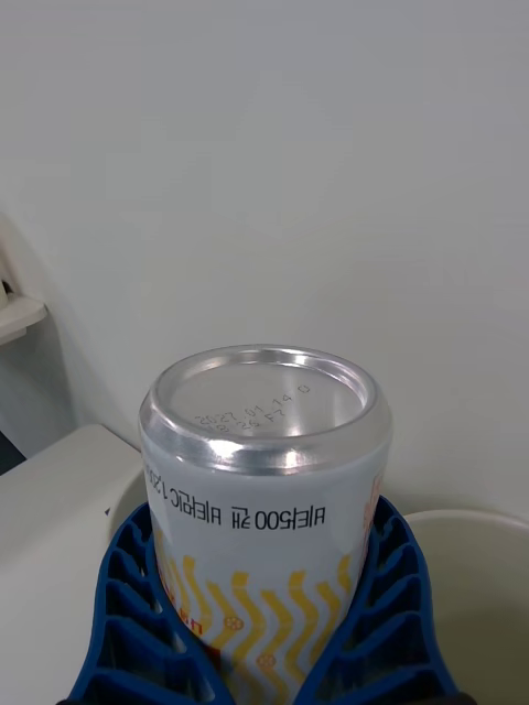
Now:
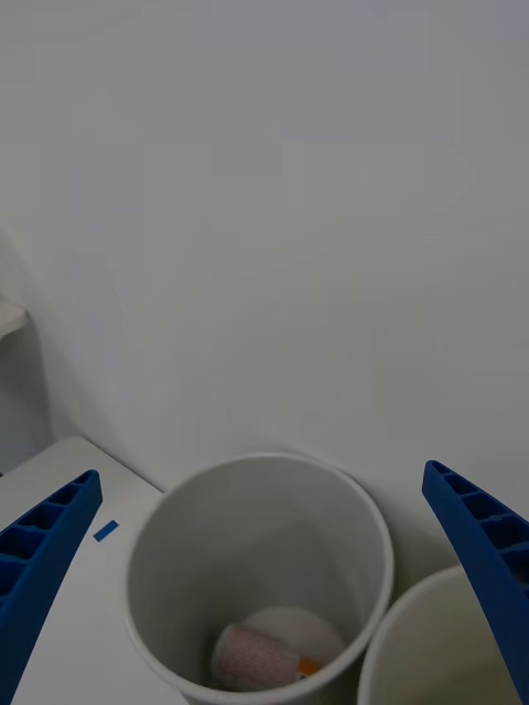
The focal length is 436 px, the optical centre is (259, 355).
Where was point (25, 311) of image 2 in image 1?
[44, 305]
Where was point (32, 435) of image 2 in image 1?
[58, 425]
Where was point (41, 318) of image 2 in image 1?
[57, 310]
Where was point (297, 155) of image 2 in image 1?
[248, 134]
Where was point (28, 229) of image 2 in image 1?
[41, 226]
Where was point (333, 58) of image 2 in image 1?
[267, 43]
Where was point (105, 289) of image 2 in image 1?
[107, 276]
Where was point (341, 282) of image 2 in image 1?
[296, 248]
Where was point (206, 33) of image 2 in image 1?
[166, 31]
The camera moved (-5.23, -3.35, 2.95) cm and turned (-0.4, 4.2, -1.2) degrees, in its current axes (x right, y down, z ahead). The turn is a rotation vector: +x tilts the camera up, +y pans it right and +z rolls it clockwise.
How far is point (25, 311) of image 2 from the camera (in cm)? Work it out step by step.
Match in image 1: (44, 305)
Lens distortion: small
With the camera's turn undone = (44, 305) rotated by (0.4, -4.2, 1.2) degrees = (4, 295)
Shift in x = 4 - 25 = -21 px
Pixels from centre = 4 - 259 = -255 px
Depth = (focal length · move right - pixels from centre · move ahead) / shift = (436 · (-5.23) - (-255) · 2.95) / (-21) = (-2280.28 - (-752.25)) / (-21) = -1528.03 / (-21) = 72.8 cm
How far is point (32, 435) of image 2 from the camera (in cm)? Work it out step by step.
Match in image 1: (58, 425)
Lens distortion: small
With the camera's turn undone = (58, 425) rotated by (0.4, -4.2, 1.2) degrees = (17, 420)
Shift in x = 17 - 32 = -15 px
Pixels from centre = 17 - 259 = -242 px
Depth = (focal length · move right - pixels from centre · move ahead) / shift = (436 · (-5.23) - (-242) · 2.95) / (-15) = (-2280.28 - (-713.9)) / (-15) = -1566.38 / (-15) = 104.4 cm
